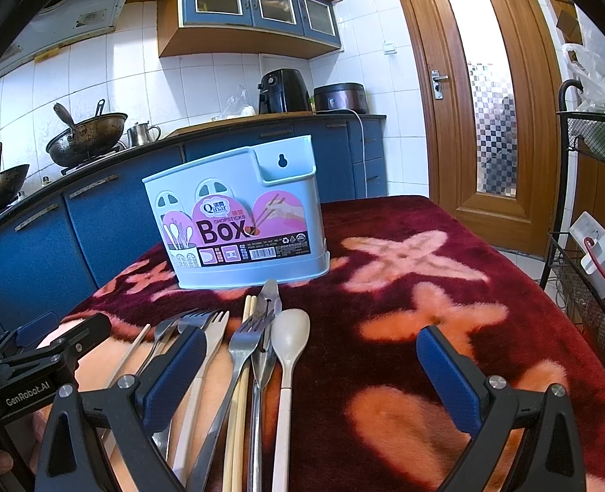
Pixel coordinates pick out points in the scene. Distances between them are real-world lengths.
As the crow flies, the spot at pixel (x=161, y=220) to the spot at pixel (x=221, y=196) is 3.5 inches.
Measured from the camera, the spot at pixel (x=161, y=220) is 10.1 inches away.
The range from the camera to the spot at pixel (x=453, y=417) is 2.5 inches.
